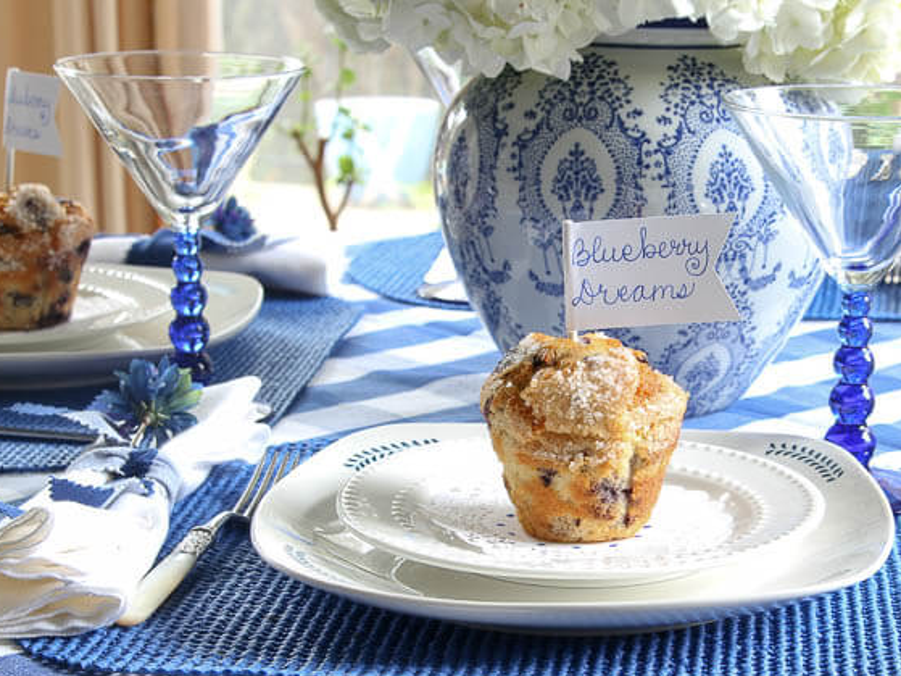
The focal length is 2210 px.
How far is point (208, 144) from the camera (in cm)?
117.4
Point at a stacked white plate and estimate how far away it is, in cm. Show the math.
Position in the image: (518, 580)
Edges: (252, 531), (890, 536)
Size in the image = √((890 - 252)² + (536 - 531)²) = 638 px
Actual size ≈ 26.9 cm
Distance = focal length · actual size / size in the image = 2210 · 26.9 / 638 = 93.2 cm
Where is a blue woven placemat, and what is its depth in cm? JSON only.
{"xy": [714, 659], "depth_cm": 87.0}
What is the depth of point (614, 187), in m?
1.12
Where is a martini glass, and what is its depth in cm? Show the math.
Position in the image: (859, 207)
Edges: (856, 84), (895, 510)
Size in the image = √((895 - 856)² + (510 - 84)²) = 428 px
Actual size ≈ 19.4 cm
Distance = focal length · actual size / size in the image = 2210 · 19.4 / 428 = 100.2 cm
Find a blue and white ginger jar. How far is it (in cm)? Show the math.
Position in the image: (622, 171)
Edges: (455, 100), (806, 304)
Size in the image = √((806 - 455)² + (304 - 100)²) = 406 px
Actual size ≈ 20.8 cm
Distance = focal length · actual size / size in the image = 2210 · 20.8 / 406 = 113.2 cm
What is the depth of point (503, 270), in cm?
116.7
